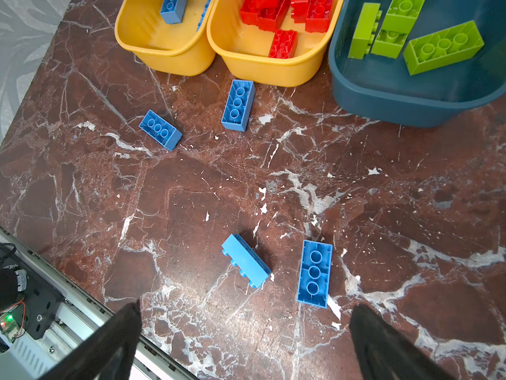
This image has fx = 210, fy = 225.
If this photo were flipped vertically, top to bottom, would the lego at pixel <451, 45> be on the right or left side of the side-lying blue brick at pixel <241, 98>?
Right.
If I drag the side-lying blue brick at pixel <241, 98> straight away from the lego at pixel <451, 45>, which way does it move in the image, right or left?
Left.
